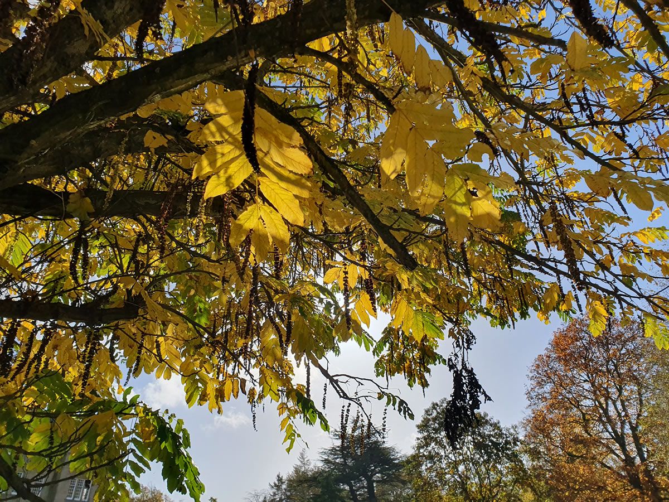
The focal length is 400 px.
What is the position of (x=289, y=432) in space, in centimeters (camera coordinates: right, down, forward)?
(-36, 146, 323)

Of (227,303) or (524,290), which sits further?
(524,290)

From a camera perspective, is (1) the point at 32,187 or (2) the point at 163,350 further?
(2) the point at 163,350

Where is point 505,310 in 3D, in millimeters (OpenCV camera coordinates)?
(1906, 668, 4473)

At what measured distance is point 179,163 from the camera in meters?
2.41

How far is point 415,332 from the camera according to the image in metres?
1.93

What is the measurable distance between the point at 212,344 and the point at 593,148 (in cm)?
276

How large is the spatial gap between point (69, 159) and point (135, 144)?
0.30 metres

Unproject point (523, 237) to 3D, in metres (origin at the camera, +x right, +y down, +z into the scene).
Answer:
(2.74, -0.19, 5.82)

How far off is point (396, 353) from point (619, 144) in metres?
4.13

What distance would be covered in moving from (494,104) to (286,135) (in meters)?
2.54

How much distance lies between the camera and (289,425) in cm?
326

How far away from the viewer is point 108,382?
2.96 meters

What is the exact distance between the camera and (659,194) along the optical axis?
3.41 feet

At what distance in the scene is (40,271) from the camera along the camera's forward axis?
10.9 feet

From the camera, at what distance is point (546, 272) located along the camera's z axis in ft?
7.11

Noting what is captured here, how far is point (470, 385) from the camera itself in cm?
368

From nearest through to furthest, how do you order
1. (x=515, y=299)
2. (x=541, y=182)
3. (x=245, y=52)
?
1. (x=245, y=52)
2. (x=541, y=182)
3. (x=515, y=299)

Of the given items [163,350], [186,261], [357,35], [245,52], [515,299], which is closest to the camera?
[357,35]

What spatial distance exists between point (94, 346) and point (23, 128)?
1317 millimetres

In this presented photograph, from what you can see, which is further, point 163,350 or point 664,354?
point 664,354

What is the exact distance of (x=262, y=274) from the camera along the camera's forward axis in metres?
2.94

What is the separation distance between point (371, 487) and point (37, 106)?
34.8 metres
